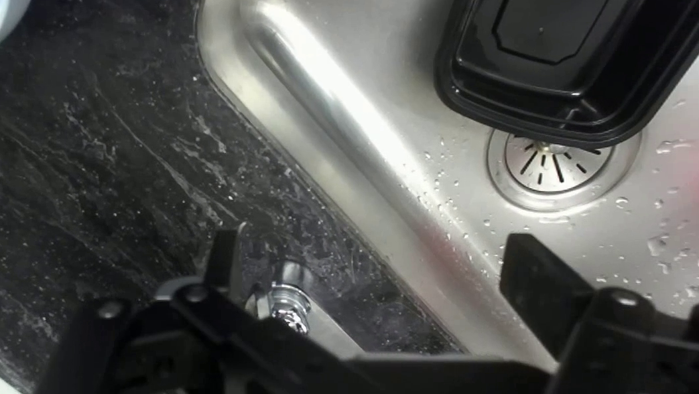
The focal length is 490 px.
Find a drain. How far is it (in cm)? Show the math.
Location: (551, 177)
Edges: (489, 170), (625, 173)
Apparent size = sqrt((625 - 489)^2 + (173 - 170)^2) = 136 px
Actual size: about 10.6 cm
Depth = focal length * actual size / apparent size = 490 * 10.6 / 136 = 38.2 cm
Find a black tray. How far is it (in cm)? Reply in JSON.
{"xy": [577, 32], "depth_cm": 34.4}
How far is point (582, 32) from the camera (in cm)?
34.4
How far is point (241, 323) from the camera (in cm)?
9.9
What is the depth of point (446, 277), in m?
0.40
